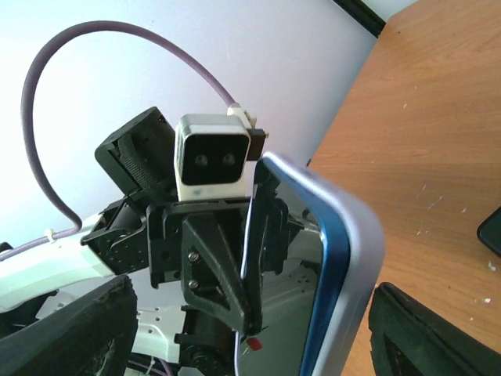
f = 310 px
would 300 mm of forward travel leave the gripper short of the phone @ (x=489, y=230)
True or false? false
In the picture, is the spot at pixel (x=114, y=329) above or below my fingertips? below
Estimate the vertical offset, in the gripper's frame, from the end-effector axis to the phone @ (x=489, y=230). down by 93 mm
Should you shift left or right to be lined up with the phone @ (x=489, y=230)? right
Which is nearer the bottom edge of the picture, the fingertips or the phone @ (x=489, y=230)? the fingertips
